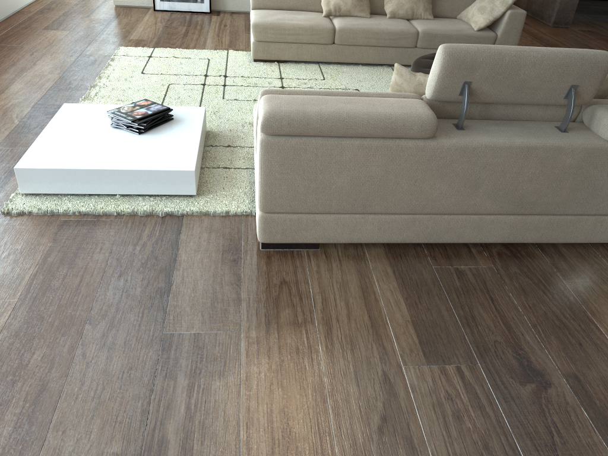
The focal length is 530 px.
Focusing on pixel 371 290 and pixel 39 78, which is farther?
pixel 39 78

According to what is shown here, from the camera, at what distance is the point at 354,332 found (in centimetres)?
210

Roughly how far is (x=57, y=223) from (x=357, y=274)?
1.49 meters

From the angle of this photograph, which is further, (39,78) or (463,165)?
(39,78)

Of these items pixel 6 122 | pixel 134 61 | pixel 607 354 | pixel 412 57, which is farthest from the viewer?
pixel 412 57

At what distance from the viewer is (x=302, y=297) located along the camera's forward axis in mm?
2255

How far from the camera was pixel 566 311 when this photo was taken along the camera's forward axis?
2.29 m

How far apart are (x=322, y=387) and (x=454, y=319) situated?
0.68 metres

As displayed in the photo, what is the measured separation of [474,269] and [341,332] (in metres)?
0.80

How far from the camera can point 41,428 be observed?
166 cm

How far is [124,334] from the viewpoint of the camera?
202 cm

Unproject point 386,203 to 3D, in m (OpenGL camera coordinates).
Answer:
(0.38, 0.11, -2.42)

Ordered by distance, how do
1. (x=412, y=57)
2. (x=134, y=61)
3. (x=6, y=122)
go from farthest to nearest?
(x=412, y=57), (x=134, y=61), (x=6, y=122)

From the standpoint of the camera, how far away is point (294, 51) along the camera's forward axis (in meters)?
4.92

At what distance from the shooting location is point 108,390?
5.90 feet

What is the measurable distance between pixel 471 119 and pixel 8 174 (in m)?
2.51

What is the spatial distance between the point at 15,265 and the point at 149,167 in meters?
0.80

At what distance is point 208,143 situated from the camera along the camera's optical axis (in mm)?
3418

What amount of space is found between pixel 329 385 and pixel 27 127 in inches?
110

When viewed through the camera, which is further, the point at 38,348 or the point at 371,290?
the point at 371,290

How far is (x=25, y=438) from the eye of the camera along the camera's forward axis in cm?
163

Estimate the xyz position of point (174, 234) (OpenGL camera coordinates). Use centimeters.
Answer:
(-64, -3, -258)

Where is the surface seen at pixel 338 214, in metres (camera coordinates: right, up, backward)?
(0.16, 0.06, -2.44)
